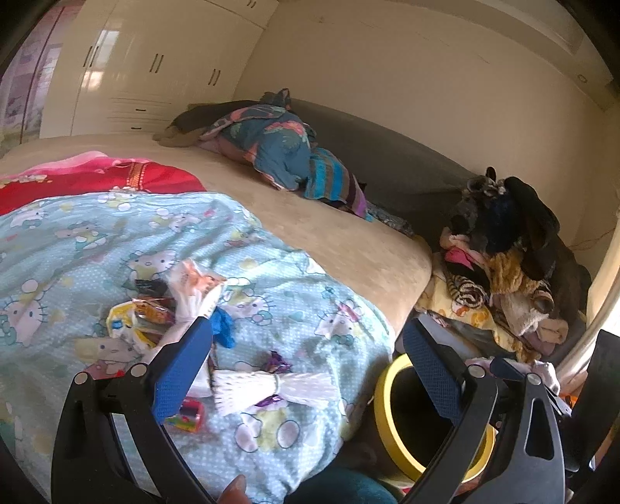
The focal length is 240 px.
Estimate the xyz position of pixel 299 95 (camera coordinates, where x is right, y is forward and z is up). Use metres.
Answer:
(-0.086, 2.021, 1.620)

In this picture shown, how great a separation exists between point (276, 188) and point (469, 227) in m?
0.937

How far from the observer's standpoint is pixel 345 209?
1212 mm

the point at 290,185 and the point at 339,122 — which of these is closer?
the point at 290,185

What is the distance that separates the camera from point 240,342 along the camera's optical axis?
292 millimetres

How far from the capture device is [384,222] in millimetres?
1371

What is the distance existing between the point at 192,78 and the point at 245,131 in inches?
71.67

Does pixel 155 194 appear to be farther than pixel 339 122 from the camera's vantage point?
No

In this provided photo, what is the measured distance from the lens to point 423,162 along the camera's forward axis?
1.432 meters

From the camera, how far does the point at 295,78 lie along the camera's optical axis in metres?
2.004

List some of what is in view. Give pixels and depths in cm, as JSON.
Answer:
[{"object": "blue patterned blanket", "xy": [116, 232], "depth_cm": 34.0}, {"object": "bed", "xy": [348, 240], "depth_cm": 84.7}]

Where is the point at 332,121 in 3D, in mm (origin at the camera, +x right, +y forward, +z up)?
(196, 1723, 1087)

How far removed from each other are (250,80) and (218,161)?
6.579ft

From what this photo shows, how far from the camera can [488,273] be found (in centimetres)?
85.4

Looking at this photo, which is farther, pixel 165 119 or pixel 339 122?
pixel 165 119

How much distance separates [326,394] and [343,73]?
2.405 metres

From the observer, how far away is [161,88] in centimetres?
170.8

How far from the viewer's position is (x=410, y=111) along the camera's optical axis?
1527 millimetres
